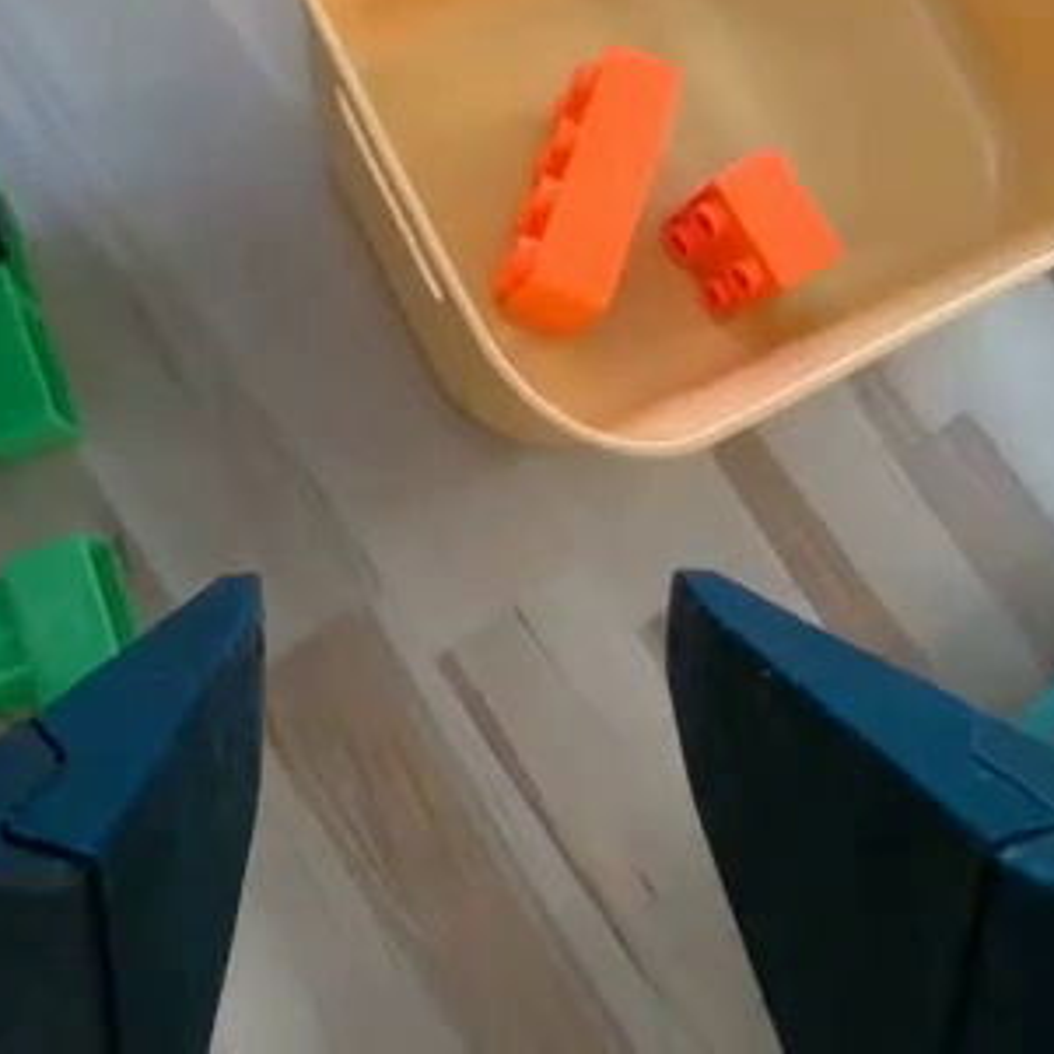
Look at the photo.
How wide do my fingers need to spread to hold the long red-orange block near (611,113)? Roughly is fine.
Answer:
0.03 m
What's the distance from my viewpoint to the long red-orange block near (611,113)?
A. 0.28 m
B. 0.41 m
Answer:
A
Looking at this picture, how long is the long red-orange block near (611,113)?
A. 0.07 m
B. 0.03 m
C. 0.02 m
Answer:
A
